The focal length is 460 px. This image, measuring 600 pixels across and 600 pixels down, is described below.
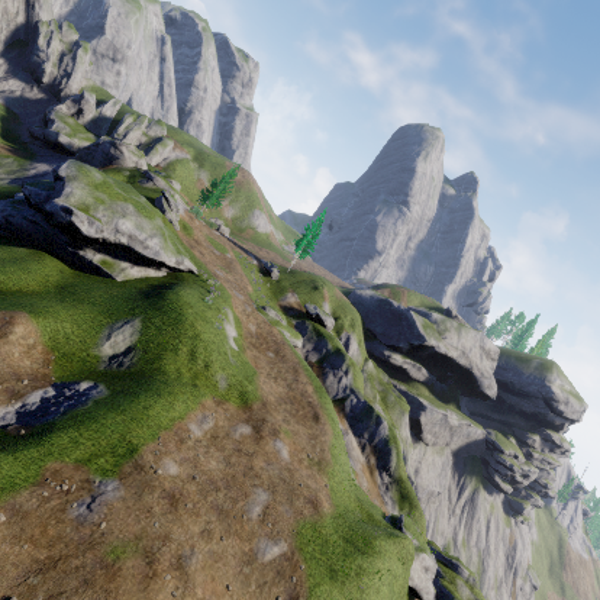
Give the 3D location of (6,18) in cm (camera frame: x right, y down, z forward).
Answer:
(-4481, -4327, 6898)

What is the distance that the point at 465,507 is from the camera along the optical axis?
73358 mm

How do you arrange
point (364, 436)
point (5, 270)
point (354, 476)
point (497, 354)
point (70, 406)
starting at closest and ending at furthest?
point (70, 406) < point (5, 270) < point (354, 476) < point (364, 436) < point (497, 354)

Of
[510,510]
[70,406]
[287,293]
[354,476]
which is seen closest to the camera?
[70,406]

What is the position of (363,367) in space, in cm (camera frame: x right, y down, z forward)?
(861, 886, 6324)

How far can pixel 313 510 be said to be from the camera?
25995 mm

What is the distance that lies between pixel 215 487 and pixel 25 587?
358 inches

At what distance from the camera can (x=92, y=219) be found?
34862mm

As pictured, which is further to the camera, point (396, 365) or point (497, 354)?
point (497, 354)

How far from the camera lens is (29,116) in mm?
67839

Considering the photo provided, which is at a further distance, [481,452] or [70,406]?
[481,452]

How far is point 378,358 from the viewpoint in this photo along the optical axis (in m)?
67.6

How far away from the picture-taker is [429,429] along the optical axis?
6907cm

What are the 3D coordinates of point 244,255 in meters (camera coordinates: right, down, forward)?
(-7.44, -6.17, 62.52)

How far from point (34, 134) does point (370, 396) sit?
5747 cm

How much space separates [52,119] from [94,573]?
62.8 metres

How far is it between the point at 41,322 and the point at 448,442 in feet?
203

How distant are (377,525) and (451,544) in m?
48.9

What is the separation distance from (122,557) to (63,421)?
25.1 feet

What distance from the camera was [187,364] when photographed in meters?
31.2

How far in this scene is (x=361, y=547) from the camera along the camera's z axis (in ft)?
83.2

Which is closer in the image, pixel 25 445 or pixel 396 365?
pixel 25 445

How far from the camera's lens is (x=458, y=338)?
71038 mm
